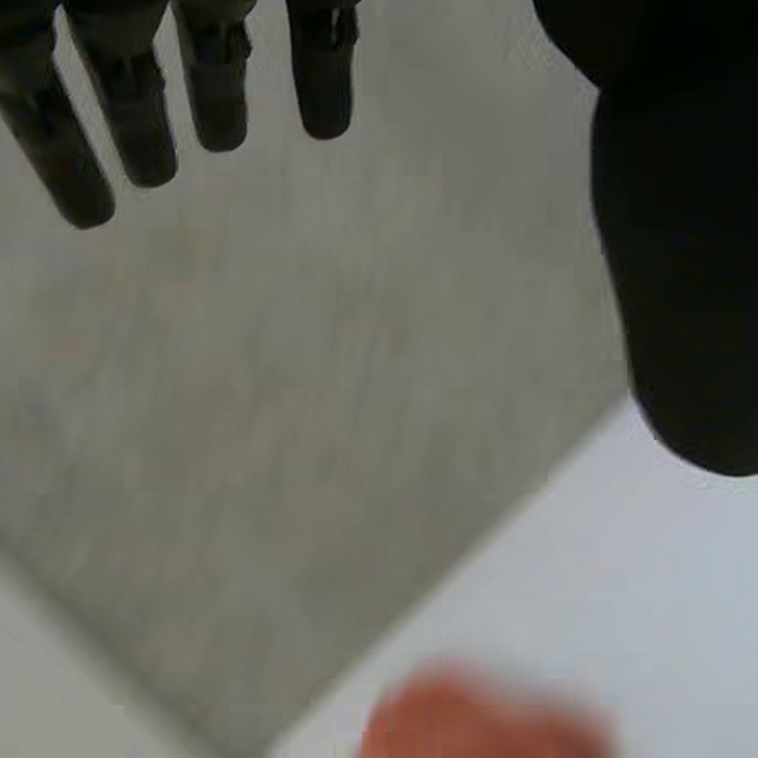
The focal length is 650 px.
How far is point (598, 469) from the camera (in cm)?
55.7
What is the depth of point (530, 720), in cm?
32.7
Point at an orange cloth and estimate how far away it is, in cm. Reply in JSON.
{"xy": [485, 724], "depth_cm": 33.7}
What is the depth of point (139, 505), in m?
0.587
